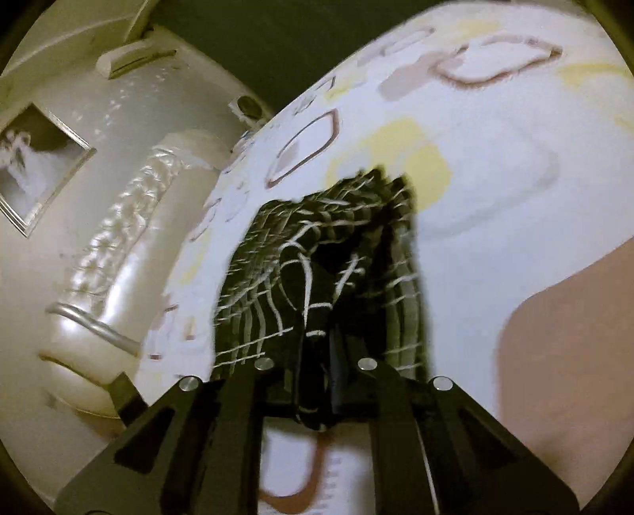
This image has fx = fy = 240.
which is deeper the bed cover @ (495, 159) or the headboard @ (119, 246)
The headboard
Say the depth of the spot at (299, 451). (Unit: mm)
162 mm
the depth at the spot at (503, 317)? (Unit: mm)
117 mm
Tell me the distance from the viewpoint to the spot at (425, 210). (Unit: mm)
208 mm
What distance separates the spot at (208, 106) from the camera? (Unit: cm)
201.0 cm
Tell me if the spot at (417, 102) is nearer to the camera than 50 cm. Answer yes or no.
Yes
